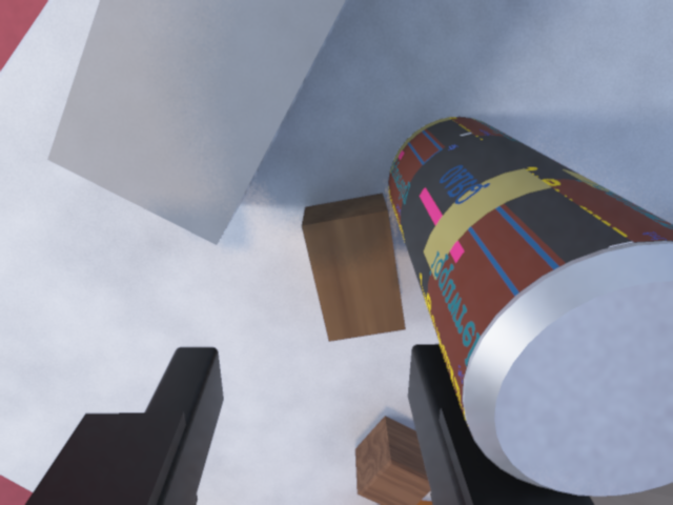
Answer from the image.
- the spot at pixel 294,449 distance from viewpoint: 26.3cm
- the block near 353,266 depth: 18.8cm
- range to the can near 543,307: 6.9cm
